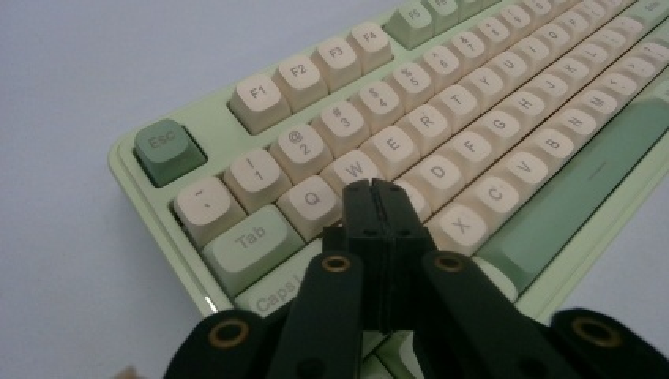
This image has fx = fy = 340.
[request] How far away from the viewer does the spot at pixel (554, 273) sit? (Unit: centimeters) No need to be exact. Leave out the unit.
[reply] 11
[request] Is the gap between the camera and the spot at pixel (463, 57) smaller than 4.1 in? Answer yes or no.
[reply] no
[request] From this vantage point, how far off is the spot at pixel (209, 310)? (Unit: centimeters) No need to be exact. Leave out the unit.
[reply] 10
